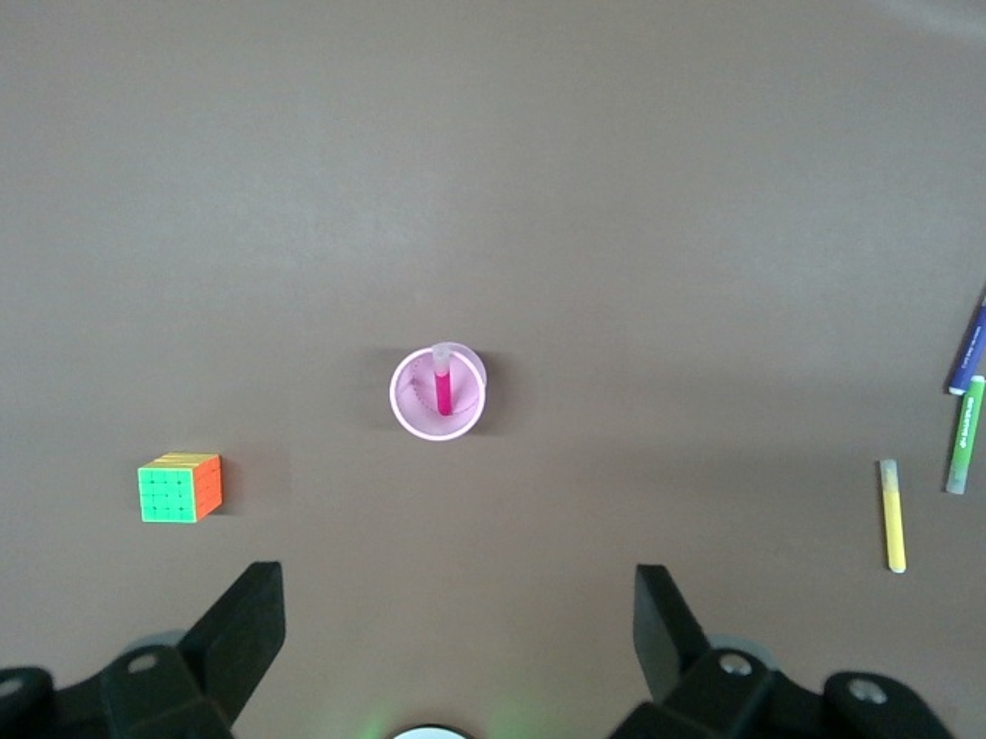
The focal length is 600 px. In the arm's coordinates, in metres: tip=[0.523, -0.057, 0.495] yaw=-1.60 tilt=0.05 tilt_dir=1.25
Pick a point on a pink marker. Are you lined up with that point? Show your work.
Pink marker: pixel (439, 353)
Where the gripper would land: (512, 399)
Error right in the picture: about -0.068 m
Error up in the picture: about 0.055 m
Picture right, in the arm's axes = (cos(yaw), sin(yaw)) = (cos(-1.60), sin(-1.60)) = (-0.029, -1.000)
Picture up, in the arm's axes = (-sin(yaw), cos(yaw)) = (1.000, -0.029)
Move = error right * picture right + error up * picture up = -0.068 * (-0.029, -1.000) + 0.055 * (1.000, -0.029) = (0.057, 0.066) m
Goal = tip + move = (0.523, -0.057) + (0.057, 0.066) = (0.580, 0.009) m
Length of the move = sqrt(0.057^2 + 0.066^2) = 0.087 m
Lined up (within 0.02 m)? 0.087 >= 0.02, so no
